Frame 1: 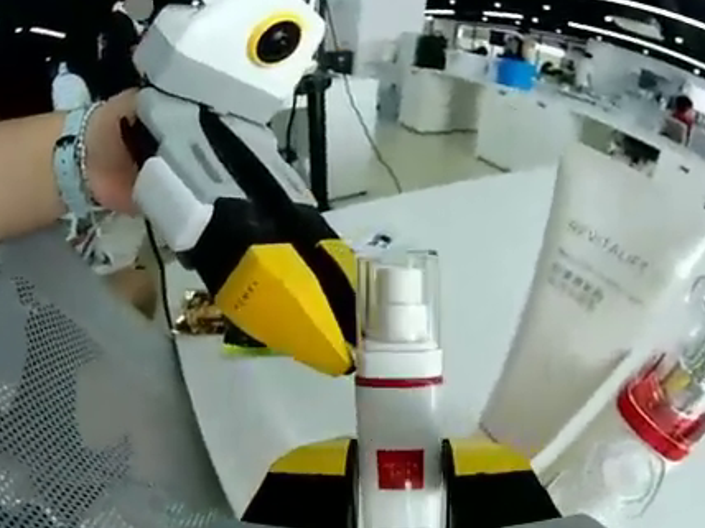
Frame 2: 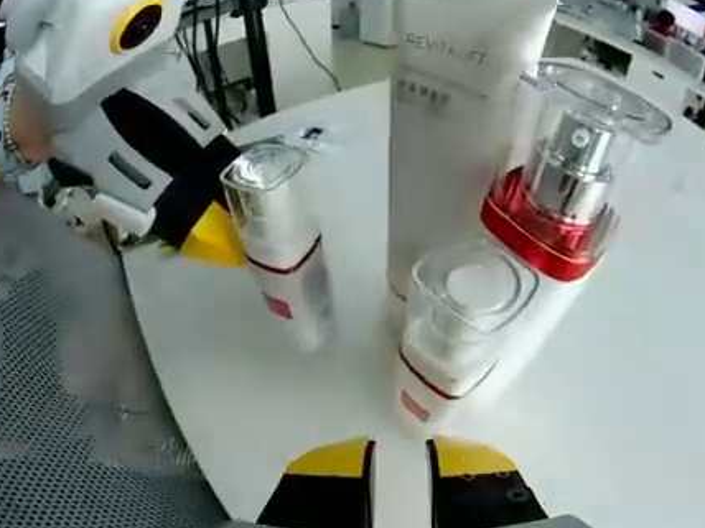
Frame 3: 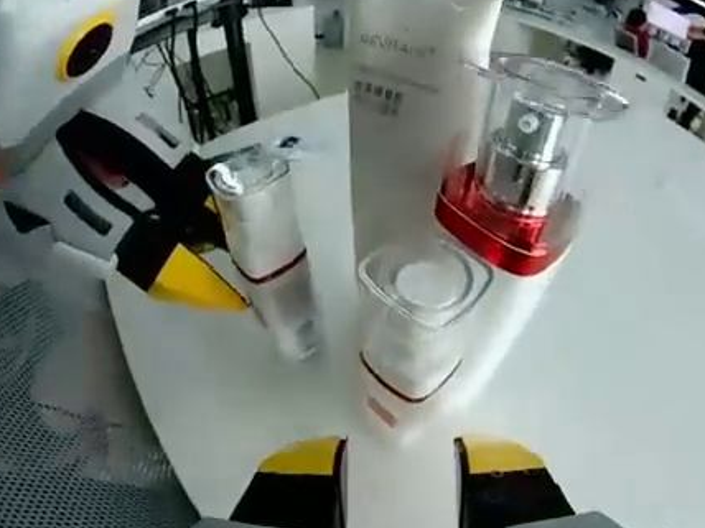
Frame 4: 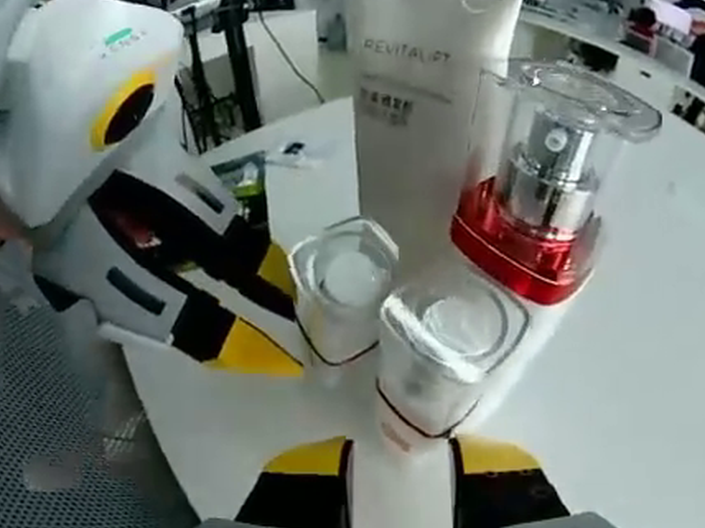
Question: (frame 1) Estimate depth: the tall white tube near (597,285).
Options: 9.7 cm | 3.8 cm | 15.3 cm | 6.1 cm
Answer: 9.7 cm

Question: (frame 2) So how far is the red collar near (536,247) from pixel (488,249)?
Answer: 1.3 cm

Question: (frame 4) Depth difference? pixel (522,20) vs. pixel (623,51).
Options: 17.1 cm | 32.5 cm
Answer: 32.5 cm

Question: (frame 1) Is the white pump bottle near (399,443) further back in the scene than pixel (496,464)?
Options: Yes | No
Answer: Yes

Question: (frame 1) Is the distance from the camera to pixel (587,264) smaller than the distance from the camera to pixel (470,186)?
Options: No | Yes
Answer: Yes

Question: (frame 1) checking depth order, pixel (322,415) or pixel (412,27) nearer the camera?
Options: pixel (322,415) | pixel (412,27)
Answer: pixel (322,415)

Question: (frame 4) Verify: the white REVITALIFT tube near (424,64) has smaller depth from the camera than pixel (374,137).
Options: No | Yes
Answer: Yes

